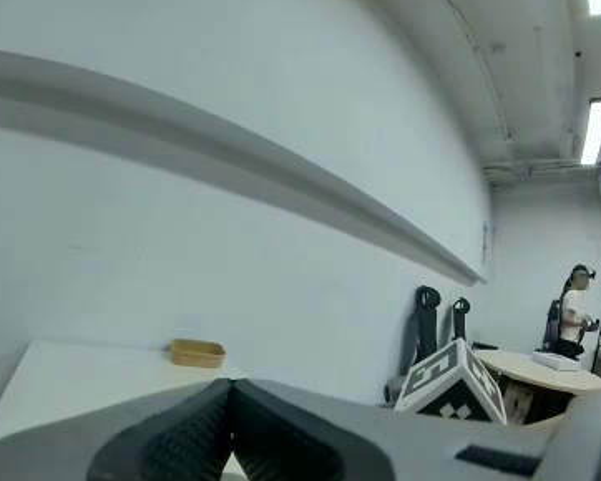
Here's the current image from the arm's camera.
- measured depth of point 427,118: 191.4 cm
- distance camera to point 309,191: 115.9 cm
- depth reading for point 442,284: 251.6 cm
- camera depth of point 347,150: 111.1 cm
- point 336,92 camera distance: 108.6 cm
